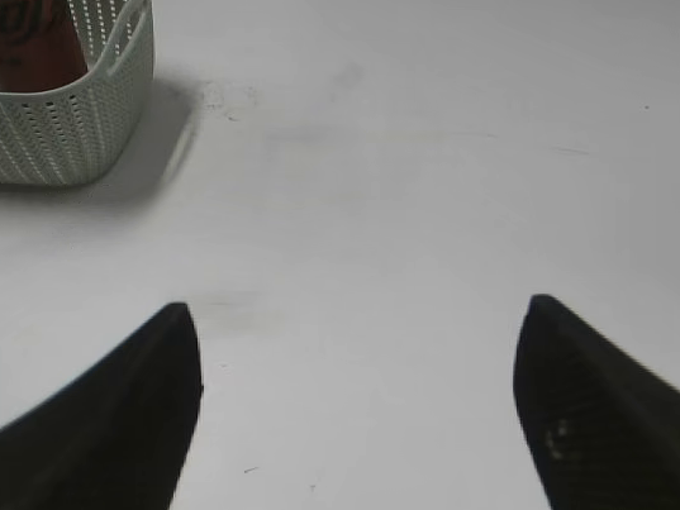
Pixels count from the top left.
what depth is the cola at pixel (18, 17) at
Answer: 33.7 cm, roughly.
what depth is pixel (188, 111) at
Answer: 45.7 cm, roughly.
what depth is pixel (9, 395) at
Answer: 32.7 cm, roughly.
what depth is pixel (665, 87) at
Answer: 49.2 cm, roughly.
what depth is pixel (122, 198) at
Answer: 40.6 cm, roughly.
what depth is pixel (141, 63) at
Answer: 39.2 cm, roughly.
